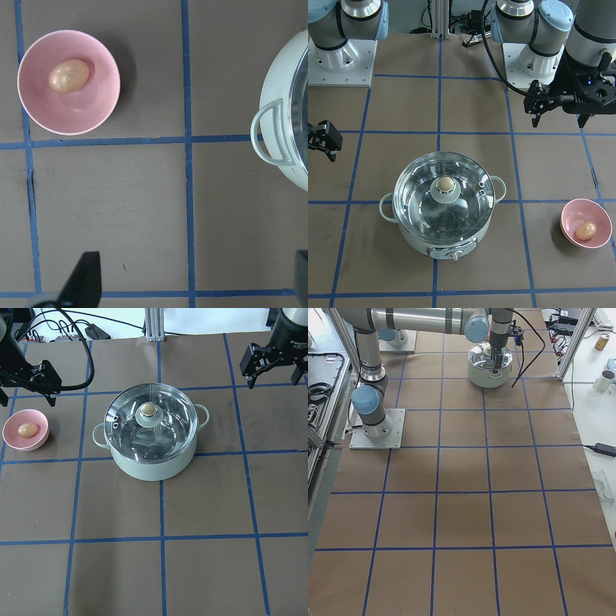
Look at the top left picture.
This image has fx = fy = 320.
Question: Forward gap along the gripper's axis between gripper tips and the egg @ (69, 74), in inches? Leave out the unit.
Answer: 11.5

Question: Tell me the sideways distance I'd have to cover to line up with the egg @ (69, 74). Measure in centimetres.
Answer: 15.2 to the left

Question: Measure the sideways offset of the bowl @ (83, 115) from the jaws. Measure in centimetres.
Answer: 13.8 to the left

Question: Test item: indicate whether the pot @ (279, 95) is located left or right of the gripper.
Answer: right

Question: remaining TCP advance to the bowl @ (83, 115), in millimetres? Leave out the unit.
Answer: 303

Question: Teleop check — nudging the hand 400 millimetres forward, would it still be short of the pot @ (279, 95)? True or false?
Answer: false

